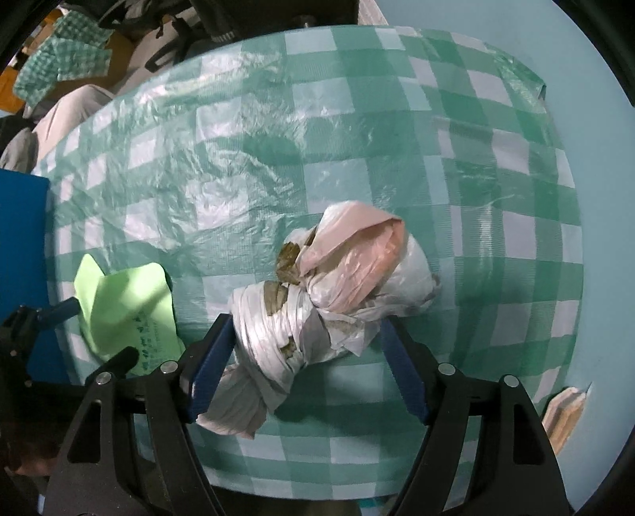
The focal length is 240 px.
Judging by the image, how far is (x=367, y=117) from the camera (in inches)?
4.58

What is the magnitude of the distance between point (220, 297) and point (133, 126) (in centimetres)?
15.7

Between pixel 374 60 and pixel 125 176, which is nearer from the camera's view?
pixel 374 60

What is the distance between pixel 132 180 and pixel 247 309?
0.442 feet

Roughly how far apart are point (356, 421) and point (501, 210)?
152mm

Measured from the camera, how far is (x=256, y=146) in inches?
4.94

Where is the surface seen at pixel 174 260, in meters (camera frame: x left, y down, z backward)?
(0.082, 0.002, -0.135)

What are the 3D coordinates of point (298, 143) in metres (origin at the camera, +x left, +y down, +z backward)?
(0.005, -0.061, -0.122)

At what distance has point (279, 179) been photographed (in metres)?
0.124

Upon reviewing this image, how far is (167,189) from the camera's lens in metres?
0.135

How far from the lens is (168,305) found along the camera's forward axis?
13.8 centimetres

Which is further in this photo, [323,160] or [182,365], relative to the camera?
[323,160]

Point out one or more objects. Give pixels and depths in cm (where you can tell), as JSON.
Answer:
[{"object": "pale blue wall", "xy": [595, 237]}, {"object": "checked cloth", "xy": [59, 64]}, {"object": "green cloth", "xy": [122, 301], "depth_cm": 13.9}]

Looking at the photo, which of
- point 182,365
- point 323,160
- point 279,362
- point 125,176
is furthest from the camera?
point 125,176

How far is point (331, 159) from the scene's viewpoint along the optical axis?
0.394 ft

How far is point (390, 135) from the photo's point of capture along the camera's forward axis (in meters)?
0.115

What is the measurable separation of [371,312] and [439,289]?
4.3 centimetres

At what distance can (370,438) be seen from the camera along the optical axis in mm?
122
